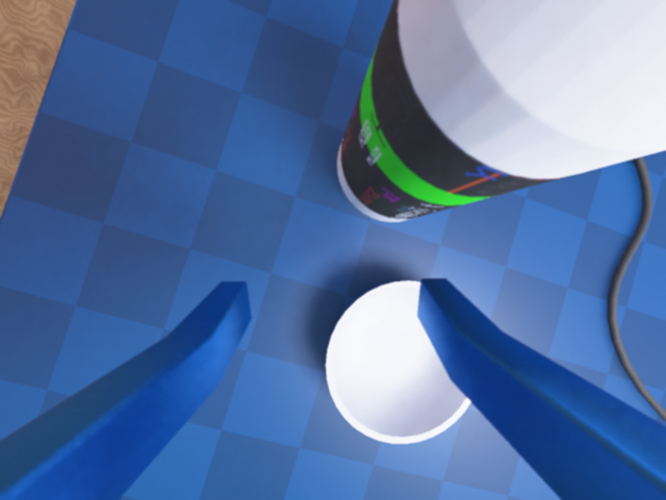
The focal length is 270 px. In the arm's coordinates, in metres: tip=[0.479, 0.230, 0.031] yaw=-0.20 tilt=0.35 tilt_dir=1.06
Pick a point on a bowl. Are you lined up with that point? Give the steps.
Bowl: at (390, 369)
Going straight down, the gripper lands at: (322, 280)
Offset right in the picture ≈ 0.039 m
Offset up in the picture ≈ -0.052 m
Picture right, in the arm's axes = (cos(yaw), sin(yaw)) = (cos(-0.20), sin(-0.20)) = (0.980, -0.199)
Picture up, in the arm's axes = (-sin(yaw), cos(yaw)) = (0.199, 0.980)
Move = offset right × picture right + offset up × picture up = 0.039 × (0.980, -0.199) + (-0.052) × (0.199, 0.980) = (0.028, -0.059) m
New position = tip + move = (0.479, 0.230) + (0.028, -0.059) = (0.507, 0.171) m
Distance to move = √(0.028² + (-0.059)²) = 0.065 m
Lined up (within 0.02 m)? 0.065 ≥ 0.02, so no
